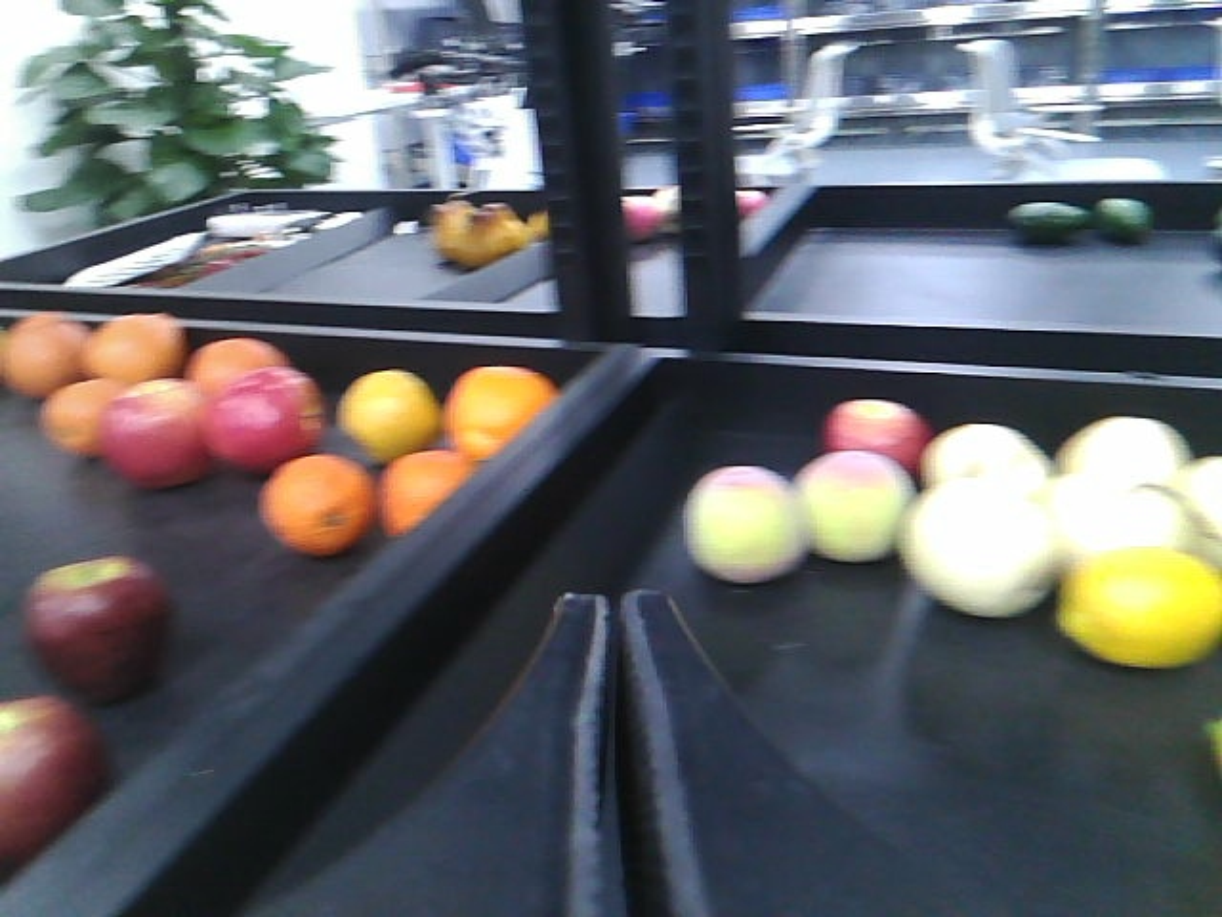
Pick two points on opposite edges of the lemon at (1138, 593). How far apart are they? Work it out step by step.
Actual span ≈ 6.5 cm
Edge pixels: (1138, 547), (1138, 665)
Apparent span = 665 − 547 = 118 px
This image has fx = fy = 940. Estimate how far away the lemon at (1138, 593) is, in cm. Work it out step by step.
Distance from the camera = focal length × actual span / apparent span = 940 × 6.5 / 118 = 51.8 cm
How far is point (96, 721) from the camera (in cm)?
55.2
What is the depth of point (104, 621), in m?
0.538
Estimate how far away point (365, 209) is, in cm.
187.7
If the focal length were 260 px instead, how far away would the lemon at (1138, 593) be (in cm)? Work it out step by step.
Distance from the camera = focal length × actual span / apparent span = 260 × 6.5 / 118 = 14.3 cm
